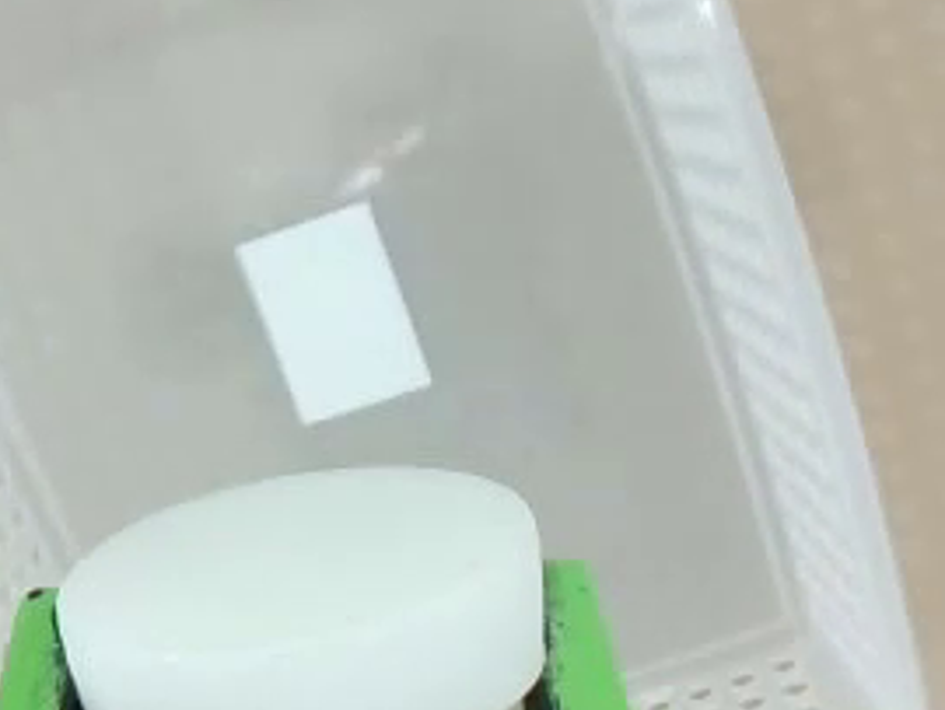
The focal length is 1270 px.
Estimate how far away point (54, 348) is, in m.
0.332
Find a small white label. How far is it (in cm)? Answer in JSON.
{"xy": [330, 313], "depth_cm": 32.2}
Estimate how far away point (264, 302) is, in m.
0.323
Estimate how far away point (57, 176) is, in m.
0.321
